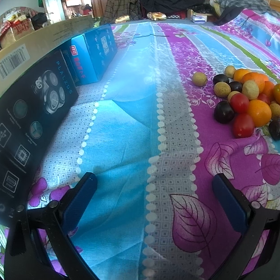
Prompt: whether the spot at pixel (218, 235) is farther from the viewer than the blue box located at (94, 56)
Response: no

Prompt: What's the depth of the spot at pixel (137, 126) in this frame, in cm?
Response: 13.8 cm

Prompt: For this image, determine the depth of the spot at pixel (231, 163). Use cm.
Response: 10.5 cm

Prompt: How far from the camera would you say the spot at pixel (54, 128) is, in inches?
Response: 5.3 in

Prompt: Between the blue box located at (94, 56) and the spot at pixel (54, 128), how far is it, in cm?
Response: 12.5 cm

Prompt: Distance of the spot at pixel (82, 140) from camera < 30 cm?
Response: yes

